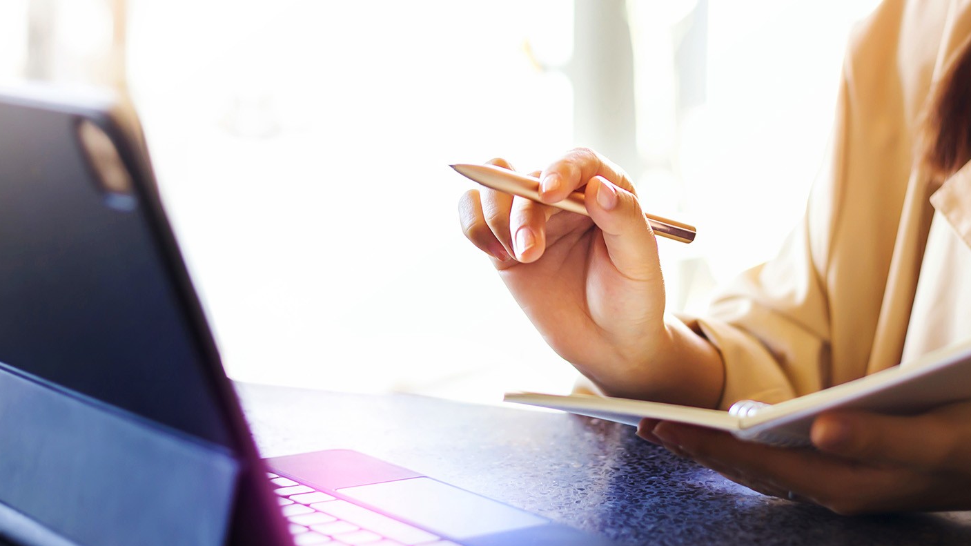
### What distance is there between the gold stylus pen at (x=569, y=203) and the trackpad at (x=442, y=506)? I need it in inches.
Close to 8.5 in.

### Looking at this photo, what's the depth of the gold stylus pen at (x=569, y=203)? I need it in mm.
787 mm, roughly.

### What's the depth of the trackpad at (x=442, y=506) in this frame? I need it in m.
I'd estimate 0.650 m.

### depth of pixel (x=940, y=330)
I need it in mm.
Roughly 1005 mm from the viewpoint.

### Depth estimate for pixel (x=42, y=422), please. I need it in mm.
593 mm, roughly.

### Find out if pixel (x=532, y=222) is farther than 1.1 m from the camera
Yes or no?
No

